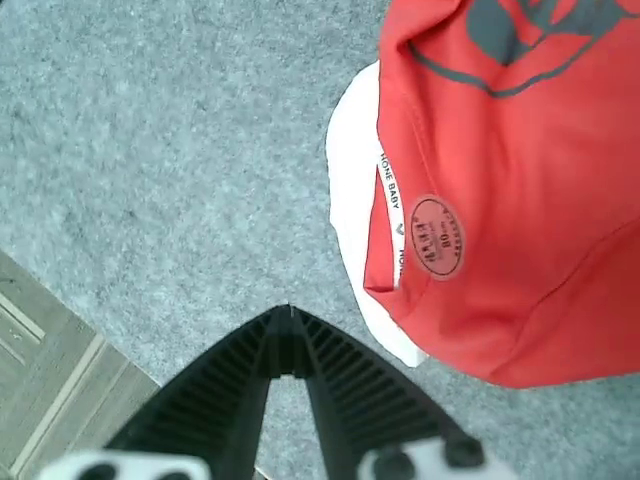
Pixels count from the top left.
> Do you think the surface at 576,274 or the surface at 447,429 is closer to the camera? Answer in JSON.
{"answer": "surface at 447,429"}
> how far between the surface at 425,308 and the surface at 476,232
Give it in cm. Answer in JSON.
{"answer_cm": 4.1}
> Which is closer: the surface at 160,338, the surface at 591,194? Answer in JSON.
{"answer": "surface at 591,194"}
